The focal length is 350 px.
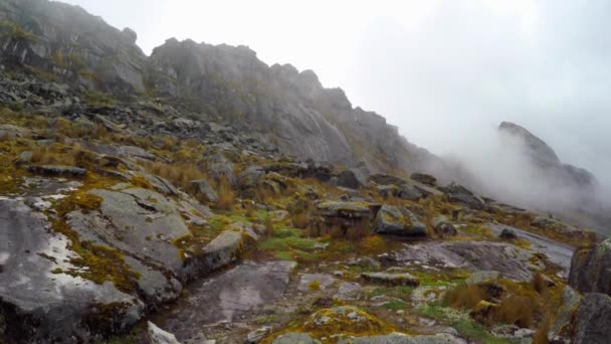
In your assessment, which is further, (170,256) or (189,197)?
(189,197)

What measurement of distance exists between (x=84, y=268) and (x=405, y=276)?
8.37 meters

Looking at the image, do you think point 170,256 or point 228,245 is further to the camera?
point 228,245

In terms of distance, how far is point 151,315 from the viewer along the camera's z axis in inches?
291

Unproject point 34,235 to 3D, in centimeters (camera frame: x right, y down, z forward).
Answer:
(-599, 141, 774)

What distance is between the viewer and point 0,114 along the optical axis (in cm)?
2589

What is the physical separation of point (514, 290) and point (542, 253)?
32.7ft

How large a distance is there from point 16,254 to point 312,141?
6295cm

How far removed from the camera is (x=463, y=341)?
6.27 meters

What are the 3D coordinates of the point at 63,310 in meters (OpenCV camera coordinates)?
(-4.03, 2.30, 5.84)

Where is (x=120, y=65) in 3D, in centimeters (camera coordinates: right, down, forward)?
(-3126, -1787, 5900)

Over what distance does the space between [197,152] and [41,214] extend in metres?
23.4

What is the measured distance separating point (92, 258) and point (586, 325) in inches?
360

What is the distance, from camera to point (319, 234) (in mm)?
16062

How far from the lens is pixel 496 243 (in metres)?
16.9

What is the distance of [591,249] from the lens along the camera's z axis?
6.88 metres

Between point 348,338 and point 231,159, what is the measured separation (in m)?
28.8

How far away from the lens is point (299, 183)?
29.6 m

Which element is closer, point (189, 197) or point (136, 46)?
point (189, 197)

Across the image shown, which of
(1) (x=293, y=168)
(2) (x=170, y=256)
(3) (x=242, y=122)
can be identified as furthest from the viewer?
(3) (x=242, y=122)

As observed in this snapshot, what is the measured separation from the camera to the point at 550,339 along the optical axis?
18.4ft

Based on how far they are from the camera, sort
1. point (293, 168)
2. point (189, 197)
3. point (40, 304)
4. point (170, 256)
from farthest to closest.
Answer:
point (293, 168) > point (189, 197) > point (170, 256) > point (40, 304)

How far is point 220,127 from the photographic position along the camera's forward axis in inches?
1944
